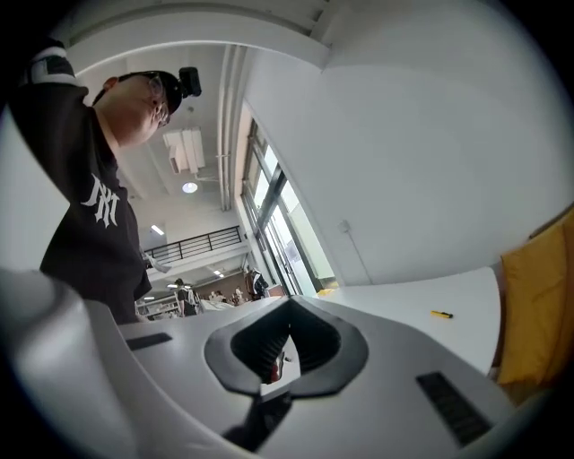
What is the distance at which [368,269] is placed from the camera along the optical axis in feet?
3.271

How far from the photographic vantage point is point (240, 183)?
4.630 m

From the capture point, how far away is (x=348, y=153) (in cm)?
89.7

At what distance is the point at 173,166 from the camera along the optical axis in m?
2.814

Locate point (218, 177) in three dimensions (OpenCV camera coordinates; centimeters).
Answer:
(-274.9, -196.9, 472.5)

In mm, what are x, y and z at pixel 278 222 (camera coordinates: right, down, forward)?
(-237, -128, 2975)

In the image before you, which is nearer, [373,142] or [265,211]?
[373,142]

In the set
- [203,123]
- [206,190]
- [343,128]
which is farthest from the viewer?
[206,190]

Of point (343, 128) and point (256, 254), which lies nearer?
point (343, 128)

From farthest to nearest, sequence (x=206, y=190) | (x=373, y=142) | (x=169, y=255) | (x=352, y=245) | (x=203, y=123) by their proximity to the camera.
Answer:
(x=206, y=190) → (x=169, y=255) → (x=203, y=123) → (x=352, y=245) → (x=373, y=142)

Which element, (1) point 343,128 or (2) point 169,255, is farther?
(2) point 169,255

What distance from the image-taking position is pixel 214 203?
5.786 meters

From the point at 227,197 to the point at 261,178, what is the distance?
8.509ft

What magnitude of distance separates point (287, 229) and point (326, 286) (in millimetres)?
1292

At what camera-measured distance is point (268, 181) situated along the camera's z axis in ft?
8.964

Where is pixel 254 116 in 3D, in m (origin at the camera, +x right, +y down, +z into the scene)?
(-0.615, -1.967, 1.944)

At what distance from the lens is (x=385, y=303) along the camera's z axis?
1.870ft

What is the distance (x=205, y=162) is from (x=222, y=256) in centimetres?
367.4

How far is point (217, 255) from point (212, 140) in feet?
13.941

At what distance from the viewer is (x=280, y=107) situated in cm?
137.1

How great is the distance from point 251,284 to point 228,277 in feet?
10.181

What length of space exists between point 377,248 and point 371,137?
2.560 feet

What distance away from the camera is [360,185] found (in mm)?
900
